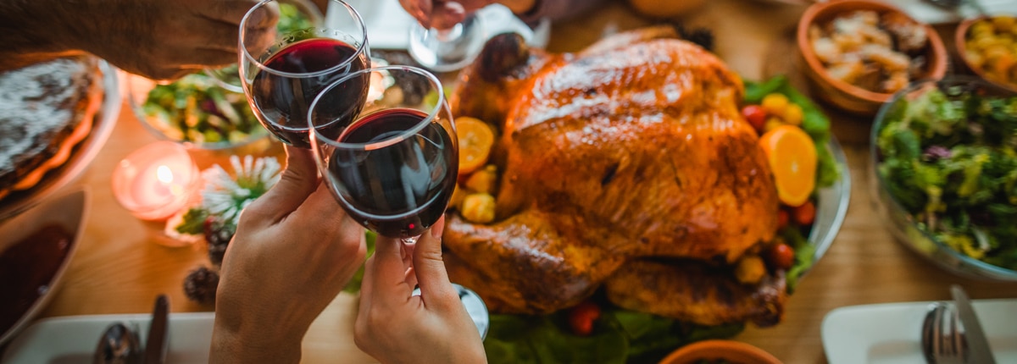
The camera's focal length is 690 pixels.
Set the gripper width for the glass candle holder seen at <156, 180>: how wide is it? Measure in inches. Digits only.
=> 3.2
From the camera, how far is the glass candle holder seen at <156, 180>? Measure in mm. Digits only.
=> 651
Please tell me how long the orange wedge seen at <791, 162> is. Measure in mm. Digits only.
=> 76
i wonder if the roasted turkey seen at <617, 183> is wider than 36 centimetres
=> no
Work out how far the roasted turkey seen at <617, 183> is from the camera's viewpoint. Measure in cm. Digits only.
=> 56.4
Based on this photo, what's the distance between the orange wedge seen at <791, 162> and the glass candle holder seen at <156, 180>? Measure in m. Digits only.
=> 0.600
